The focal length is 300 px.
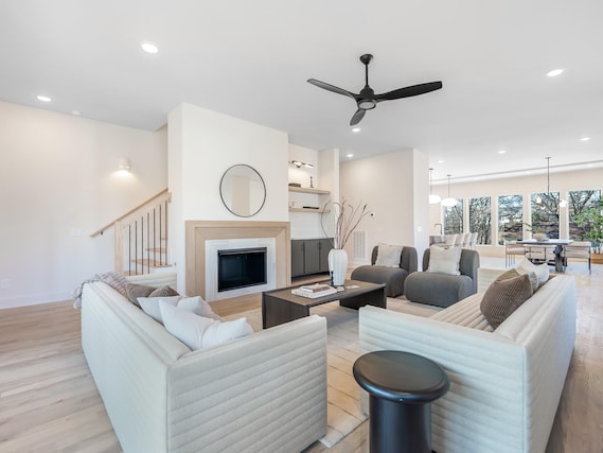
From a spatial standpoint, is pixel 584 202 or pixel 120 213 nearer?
pixel 120 213

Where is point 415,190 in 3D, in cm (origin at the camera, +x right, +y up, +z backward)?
(255, 80, -659)

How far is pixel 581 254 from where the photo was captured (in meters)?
6.69

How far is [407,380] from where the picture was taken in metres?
1.20

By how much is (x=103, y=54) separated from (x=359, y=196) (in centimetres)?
579

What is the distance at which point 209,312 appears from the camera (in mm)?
1742

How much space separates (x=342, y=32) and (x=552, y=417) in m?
3.08

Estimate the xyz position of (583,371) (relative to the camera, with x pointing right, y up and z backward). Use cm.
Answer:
(220, -113, -227)

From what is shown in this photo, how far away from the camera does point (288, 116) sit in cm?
465

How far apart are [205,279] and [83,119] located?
10.4ft

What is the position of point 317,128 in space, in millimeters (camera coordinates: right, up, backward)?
(288, 1709, -5279)

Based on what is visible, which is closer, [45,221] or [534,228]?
[45,221]

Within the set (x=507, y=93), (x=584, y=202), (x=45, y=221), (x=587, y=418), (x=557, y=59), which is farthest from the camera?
(x=584, y=202)

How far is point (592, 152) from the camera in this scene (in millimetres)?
6649

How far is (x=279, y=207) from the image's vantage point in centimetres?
541

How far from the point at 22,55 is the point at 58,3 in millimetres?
1143

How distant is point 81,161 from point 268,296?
3920 mm

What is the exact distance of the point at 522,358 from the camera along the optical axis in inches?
45.3

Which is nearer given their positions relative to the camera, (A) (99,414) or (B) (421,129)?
(A) (99,414)

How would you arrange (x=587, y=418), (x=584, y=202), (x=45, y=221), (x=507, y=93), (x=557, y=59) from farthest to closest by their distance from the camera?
1. (x=584, y=202)
2. (x=45, y=221)
3. (x=507, y=93)
4. (x=557, y=59)
5. (x=587, y=418)

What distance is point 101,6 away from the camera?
2.37 meters

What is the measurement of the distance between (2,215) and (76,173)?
105 centimetres

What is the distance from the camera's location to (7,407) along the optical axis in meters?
2.02
